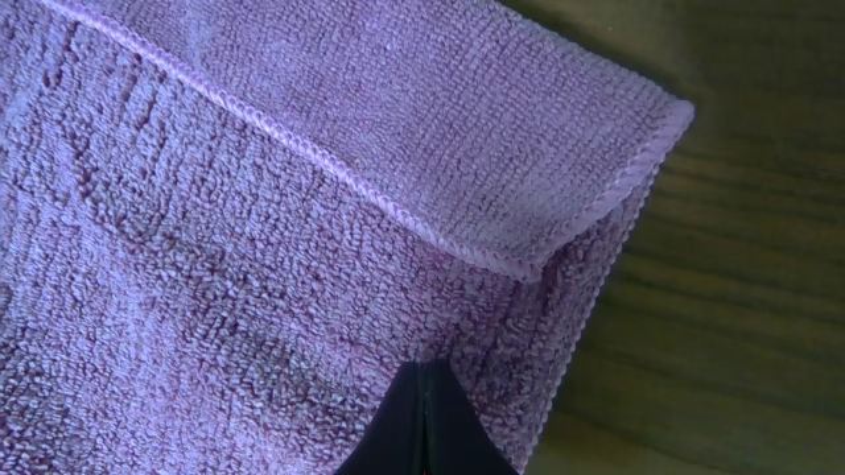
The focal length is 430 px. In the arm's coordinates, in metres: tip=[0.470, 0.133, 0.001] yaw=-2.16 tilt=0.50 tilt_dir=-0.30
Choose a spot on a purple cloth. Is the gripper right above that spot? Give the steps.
Purple cloth: pixel (324, 184)
Going straight down, the gripper lands at: (423, 382)
Gap right in the picture ≈ -0.024 m
Gap up in the picture ≈ 0.047 m
Picture right, in the arm's axes = (cos(yaw), sin(yaw)) = (cos(-2.16), sin(-2.16)) = (-0.556, -0.831)
Picture up, in the arm's axes = (-sin(yaw), cos(yaw)) = (0.831, -0.556)
Move = gap right × picture right + gap up × picture up = -0.024 × (-0.556, -0.831) + 0.047 × (0.831, -0.556) = (0.052, -0.006) m
Goal = tip + move = (0.470, 0.133) + (0.052, -0.006) = (0.522, 0.127) m
Length of the move = √(0.052² + (-0.006)²) = 0.052 m
Lined up (within 0.02 m)? 0.052 ≥ 0.02, so no
